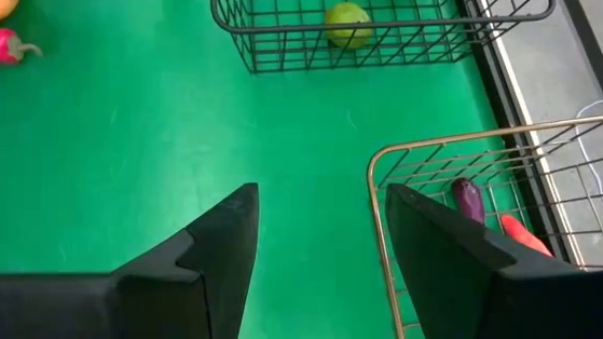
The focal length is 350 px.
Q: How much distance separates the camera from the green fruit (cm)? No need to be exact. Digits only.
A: 36
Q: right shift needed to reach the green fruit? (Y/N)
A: Y
